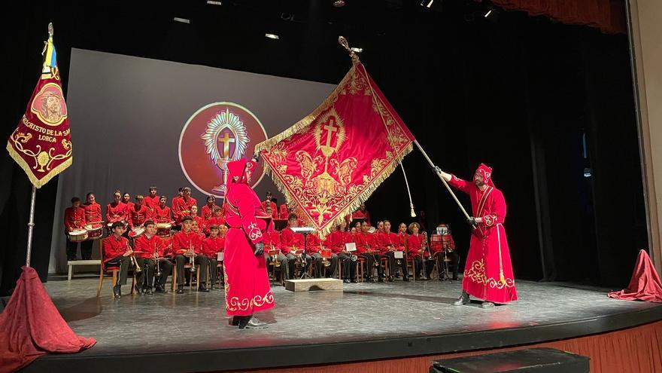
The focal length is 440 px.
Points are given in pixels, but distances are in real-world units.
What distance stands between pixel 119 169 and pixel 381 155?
5.36 meters

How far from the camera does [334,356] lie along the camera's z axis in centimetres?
281

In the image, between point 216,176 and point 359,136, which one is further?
point 216,176

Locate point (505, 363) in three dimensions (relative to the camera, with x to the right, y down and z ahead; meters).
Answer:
(0.63, 0.64, 1.59)

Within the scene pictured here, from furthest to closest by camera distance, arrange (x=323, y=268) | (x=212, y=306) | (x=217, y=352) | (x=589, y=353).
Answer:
(x=323, y=268)
(x=212, y=306)
(x=589, y=353)
(x=217, y=352)

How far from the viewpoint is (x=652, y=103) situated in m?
5.61

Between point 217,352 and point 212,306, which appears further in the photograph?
point 212,306

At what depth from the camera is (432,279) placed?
8.00m

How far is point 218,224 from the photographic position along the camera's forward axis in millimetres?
7129

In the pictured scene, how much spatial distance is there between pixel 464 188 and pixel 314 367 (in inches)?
115

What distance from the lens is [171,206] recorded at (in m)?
8.30

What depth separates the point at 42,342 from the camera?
8.57 feet

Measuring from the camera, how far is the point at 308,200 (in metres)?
4.70

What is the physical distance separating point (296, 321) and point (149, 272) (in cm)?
291

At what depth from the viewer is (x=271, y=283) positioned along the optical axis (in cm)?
738

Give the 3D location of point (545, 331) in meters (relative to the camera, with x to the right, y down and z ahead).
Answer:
(1.63, 1.09, 3.33)

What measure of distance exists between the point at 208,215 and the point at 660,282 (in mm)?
6581

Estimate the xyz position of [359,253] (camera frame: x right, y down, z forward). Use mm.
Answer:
(512, 1184, 7793)

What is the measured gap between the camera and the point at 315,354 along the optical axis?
110 inches

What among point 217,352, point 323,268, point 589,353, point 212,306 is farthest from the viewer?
point 323,268

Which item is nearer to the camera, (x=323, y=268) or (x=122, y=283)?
(x=122, y=283)

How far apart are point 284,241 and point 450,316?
390 cm

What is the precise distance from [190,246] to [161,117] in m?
3.13
